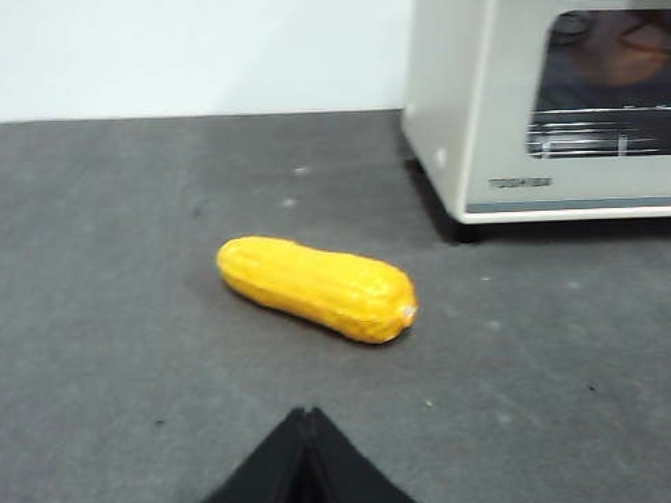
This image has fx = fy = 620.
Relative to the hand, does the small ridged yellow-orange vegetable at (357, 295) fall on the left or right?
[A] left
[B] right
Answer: B
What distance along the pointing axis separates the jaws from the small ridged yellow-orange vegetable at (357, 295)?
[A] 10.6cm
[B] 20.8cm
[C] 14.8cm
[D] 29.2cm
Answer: B
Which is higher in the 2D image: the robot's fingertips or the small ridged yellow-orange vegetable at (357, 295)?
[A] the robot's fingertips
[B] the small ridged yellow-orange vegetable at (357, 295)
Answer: B
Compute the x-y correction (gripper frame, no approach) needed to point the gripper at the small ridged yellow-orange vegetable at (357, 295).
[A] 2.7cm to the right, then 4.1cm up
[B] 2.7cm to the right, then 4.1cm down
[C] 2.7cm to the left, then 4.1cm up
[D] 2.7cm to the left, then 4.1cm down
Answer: B
